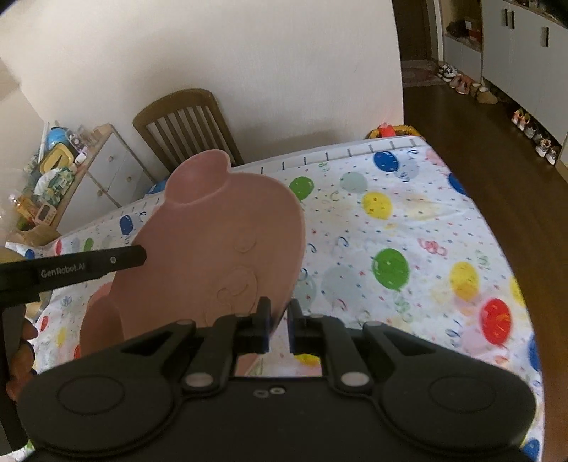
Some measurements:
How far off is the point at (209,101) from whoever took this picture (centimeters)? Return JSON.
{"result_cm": 81.4}
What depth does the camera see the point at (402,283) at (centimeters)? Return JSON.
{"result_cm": 27.5}
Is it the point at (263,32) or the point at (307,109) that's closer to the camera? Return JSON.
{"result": "point at (263,32)"}
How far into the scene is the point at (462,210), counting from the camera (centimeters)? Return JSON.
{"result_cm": 29.5}
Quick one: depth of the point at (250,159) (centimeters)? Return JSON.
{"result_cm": 122.6}
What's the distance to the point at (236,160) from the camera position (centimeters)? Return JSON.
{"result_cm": 104.3}
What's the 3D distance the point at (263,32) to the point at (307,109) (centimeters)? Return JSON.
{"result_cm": 39.5}
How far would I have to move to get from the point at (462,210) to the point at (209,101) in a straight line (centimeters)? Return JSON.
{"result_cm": 84.3}
